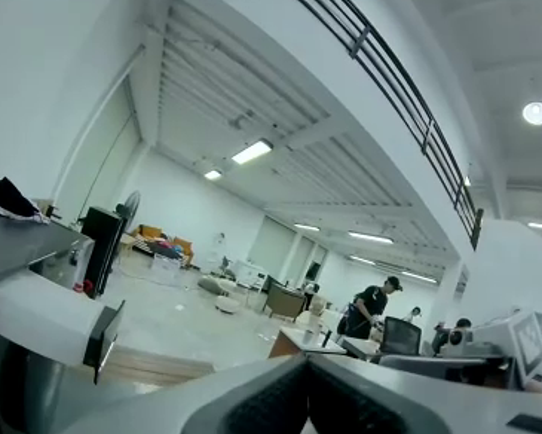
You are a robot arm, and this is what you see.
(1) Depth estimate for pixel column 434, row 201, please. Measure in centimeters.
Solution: Roughly 257.9 cm from the viewpoint.
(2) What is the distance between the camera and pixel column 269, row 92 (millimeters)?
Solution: Somewhere near 2362 mm.
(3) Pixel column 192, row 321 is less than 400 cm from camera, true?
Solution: Yes.
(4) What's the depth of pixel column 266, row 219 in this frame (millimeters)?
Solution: 6077 mm.
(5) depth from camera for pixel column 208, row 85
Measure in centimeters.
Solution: It's roughly 266.7 cm from the lens.
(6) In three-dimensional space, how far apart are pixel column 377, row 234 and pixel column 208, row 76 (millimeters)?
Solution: I'd say 4087 mm.
